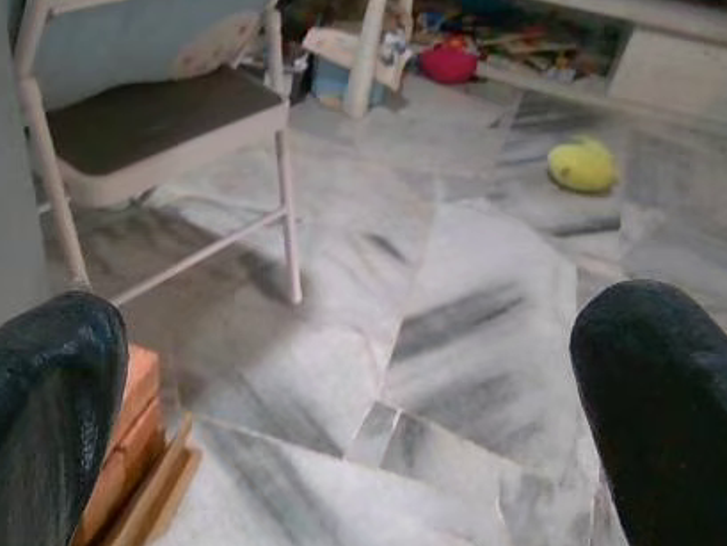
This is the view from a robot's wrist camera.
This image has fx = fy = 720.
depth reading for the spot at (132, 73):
93.4 centimetres.
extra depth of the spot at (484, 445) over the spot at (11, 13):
44.1 centimetres.
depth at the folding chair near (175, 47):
95.0 centimetres.
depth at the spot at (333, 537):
95.1 centimetres.
